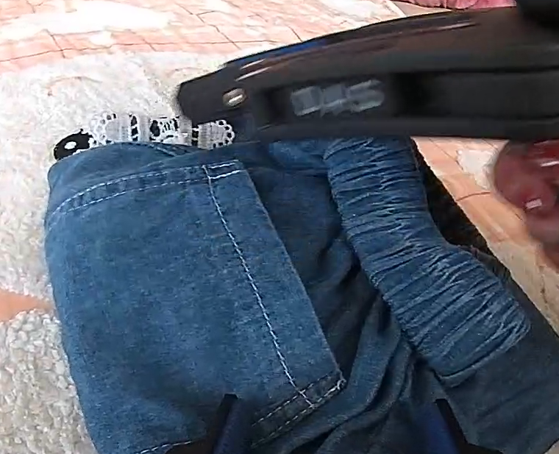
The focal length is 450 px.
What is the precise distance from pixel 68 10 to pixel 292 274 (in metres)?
0.415

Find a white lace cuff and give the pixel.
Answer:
(152, 129)

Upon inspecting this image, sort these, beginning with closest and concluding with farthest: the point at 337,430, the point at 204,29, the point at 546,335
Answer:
1. the point at 337,430
2. the point at 546,335
3. the point at 204,29

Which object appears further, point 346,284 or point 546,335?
point 546,335

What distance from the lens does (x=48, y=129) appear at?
24.1 cm

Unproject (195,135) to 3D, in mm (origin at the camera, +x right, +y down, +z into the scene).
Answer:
(-39, -42, 204)

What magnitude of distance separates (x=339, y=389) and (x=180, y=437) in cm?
4.7

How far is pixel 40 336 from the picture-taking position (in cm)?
14.4

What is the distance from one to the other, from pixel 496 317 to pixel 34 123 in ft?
0.866

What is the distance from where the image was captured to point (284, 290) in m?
0.135

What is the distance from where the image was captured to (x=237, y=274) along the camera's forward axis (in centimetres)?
13.7

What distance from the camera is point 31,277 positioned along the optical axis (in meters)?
0.160

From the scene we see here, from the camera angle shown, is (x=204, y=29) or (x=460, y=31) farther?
(x=204, y=29)

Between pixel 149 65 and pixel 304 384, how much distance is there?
0.935ft

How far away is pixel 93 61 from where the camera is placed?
31.5 centimetres

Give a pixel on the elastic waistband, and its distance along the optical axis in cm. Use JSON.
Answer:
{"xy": [435, 285], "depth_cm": 14.0}

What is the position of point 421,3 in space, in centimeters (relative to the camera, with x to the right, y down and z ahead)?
(29.4, -50.9, 88.2)

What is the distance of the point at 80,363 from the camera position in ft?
0.407

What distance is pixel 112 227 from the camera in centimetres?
14.5
